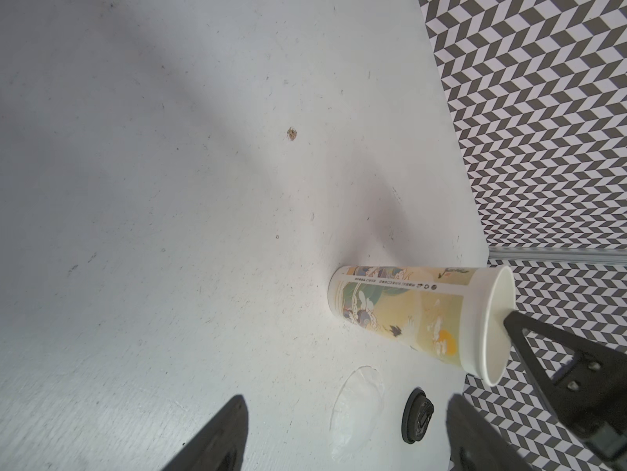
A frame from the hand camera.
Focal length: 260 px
depth of the cup located at (417, 318) ... 22.5 cm
the leak-proof paper located at (356, 408) observed depth ... 37.3 cm
distance between the spot at pixel (525, 207) and the leak-proof paper located at (356, 408) ... 67.0 cm
